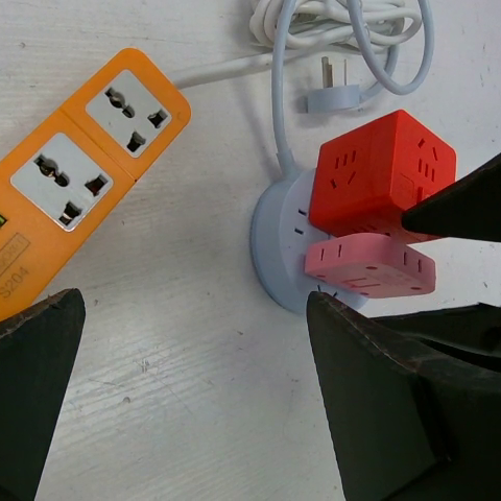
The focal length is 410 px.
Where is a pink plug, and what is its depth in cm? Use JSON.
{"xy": [370, 265], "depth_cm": 21.4}
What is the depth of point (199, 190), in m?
0.26
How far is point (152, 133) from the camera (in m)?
0.21
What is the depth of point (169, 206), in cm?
24.4
